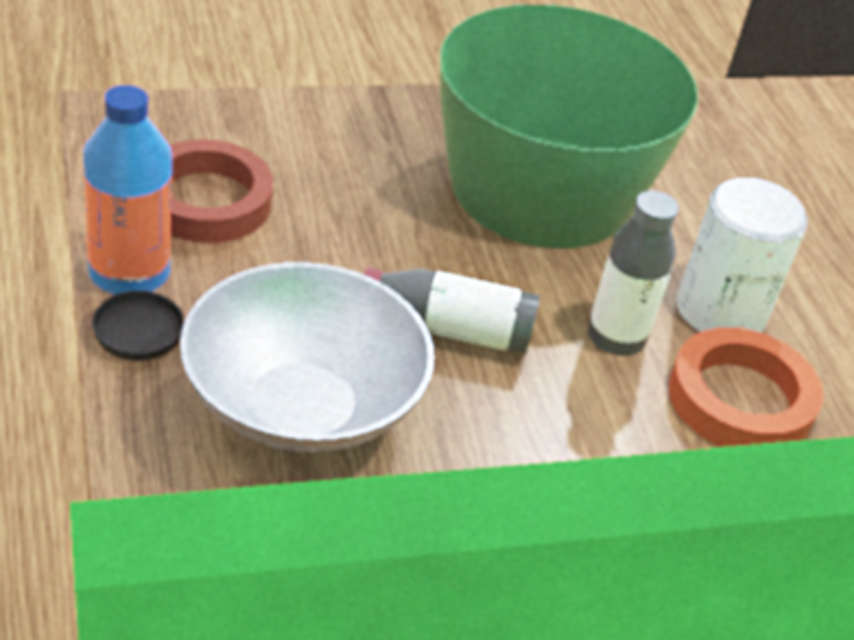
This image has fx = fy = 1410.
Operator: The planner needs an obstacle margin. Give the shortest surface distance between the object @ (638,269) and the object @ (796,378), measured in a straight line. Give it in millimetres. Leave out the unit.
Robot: 28
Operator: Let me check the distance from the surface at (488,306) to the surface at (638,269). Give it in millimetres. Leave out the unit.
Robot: 113
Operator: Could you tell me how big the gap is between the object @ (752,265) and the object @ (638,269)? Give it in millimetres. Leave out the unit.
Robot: 36
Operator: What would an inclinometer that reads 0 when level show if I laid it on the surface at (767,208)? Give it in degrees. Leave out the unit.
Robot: 0
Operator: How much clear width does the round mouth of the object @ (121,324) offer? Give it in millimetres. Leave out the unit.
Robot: 65
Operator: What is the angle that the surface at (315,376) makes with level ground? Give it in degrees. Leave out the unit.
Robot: 1
